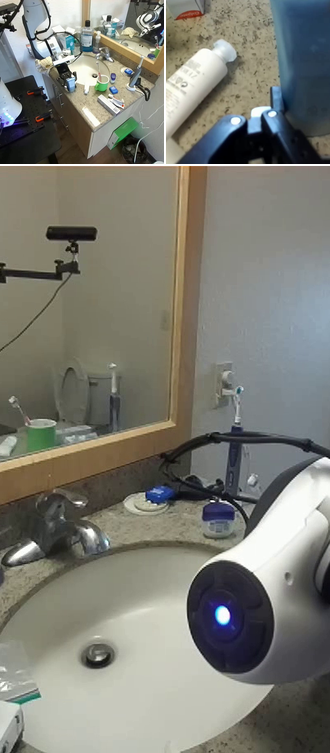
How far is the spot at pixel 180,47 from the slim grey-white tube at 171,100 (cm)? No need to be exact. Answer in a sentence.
The distance from the spot at pixel 180,47 to the slim grey-white tube at 171,100 is 9 cm.
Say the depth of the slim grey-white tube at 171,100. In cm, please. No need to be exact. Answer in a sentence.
The slim grey-white tube at 171,100 appears at a camera distance of 18 cm.
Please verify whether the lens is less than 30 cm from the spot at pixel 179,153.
yep
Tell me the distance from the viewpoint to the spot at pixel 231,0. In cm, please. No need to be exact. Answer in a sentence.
From the lens, the spot at pixel 231,0 is about 29 cm away.
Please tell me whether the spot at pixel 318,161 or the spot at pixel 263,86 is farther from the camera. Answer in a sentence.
Ranking the spot at pixel 318,161 and the spot at pixel 263,86 by depth, the farther comes out as the spot at pixel 263,86.
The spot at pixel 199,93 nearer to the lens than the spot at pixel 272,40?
yep
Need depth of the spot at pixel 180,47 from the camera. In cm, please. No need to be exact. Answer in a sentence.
The estimated depth of the spot at pixel 180,47 from the camera is 25 cm.
